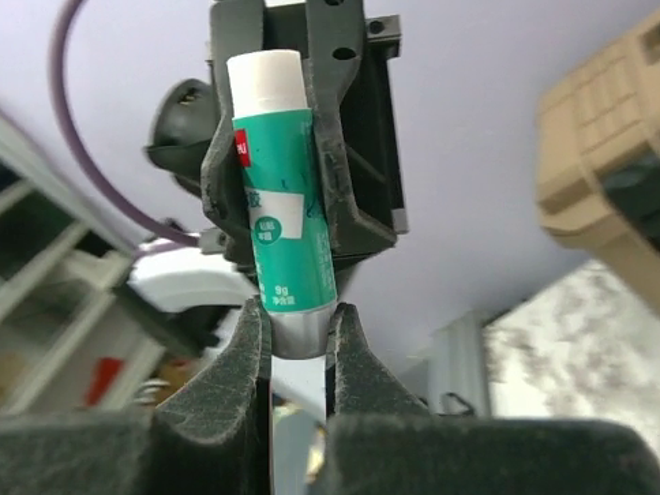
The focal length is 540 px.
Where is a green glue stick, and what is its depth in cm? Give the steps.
Location: (267, 89)
Endpoints: (262, 52), (305, 357)
Span in the image = √((305 − 262)² + (357 − 52)²) = 308 px
True span ≈ 7.2 cm
Depth = focal length × true span ÷ span in the image = 540 × 7.2 ÷ 308 = 12.6 cm
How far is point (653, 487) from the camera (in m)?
0.030
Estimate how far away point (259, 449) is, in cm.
7.4
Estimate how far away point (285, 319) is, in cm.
12.7
